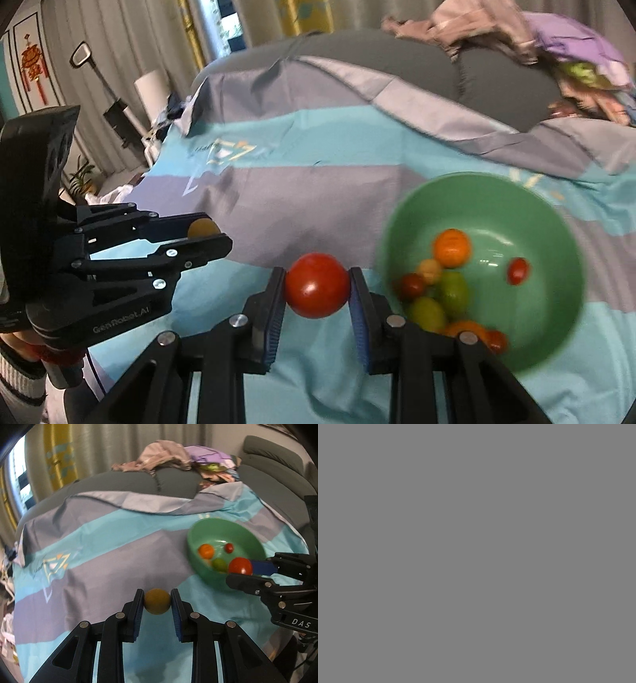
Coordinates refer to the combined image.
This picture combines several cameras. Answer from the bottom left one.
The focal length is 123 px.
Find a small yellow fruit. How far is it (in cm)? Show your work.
Position in the image: (157, 601)
Edge pixels: (156, 615), (158, 588)
Apparent size = √((158 − 156)² + (615 − 588)²) = 27 px
Physical size ≈ 2.4 cm
Depth = focal length × physical size ÷ apparent size = 123 × 2.4 ÷ 27 = 10.9 cm
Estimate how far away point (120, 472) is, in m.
0.431
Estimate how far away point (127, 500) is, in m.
0.435
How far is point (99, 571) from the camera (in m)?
0.275
